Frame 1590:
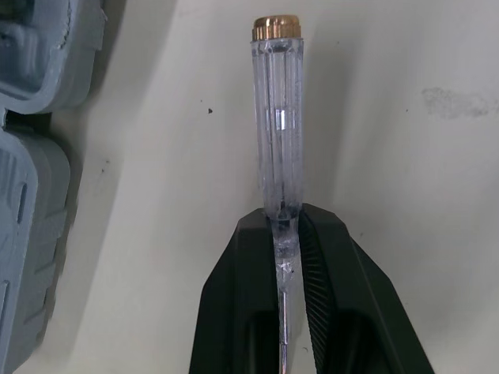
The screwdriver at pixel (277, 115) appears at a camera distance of 82 mm.
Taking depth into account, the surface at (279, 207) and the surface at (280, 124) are 24 mm apart.
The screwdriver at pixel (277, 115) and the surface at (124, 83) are 69 mm apart.
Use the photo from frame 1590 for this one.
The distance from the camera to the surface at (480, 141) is 93 mm.
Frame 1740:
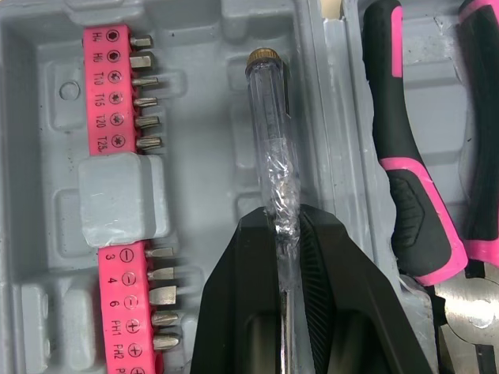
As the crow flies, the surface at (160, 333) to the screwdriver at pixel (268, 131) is 79 mm.
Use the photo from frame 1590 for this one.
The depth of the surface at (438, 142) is 96 mm.
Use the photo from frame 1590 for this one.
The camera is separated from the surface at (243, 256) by 69 mm.
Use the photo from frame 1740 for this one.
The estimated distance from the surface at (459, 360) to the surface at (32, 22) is 189 mm.
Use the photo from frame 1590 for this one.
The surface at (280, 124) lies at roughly 83 mm from the camera.
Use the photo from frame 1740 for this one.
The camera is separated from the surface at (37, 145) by 119 mm.
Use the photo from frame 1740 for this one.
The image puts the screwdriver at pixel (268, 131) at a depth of 98 mm.
